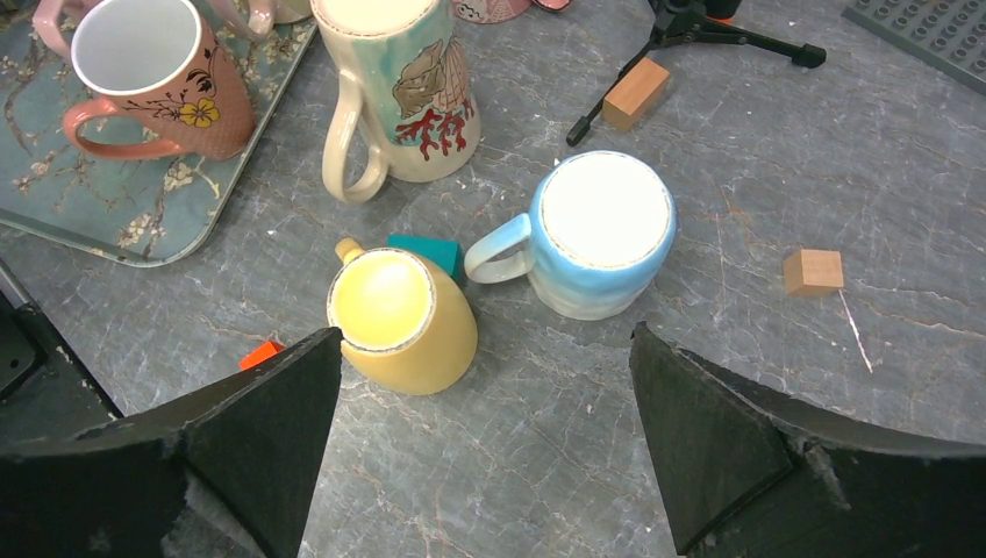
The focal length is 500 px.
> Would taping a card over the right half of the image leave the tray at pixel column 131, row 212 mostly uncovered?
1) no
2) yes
2
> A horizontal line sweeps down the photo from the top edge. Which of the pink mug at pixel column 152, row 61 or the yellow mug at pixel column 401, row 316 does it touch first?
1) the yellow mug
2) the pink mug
2
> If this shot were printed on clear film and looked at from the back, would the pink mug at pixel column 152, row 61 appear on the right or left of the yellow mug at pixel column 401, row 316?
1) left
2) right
2
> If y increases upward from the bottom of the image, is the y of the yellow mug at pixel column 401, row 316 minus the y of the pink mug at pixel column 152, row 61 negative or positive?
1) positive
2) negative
2
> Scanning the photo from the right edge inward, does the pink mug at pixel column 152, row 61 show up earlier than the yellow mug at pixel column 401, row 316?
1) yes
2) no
2
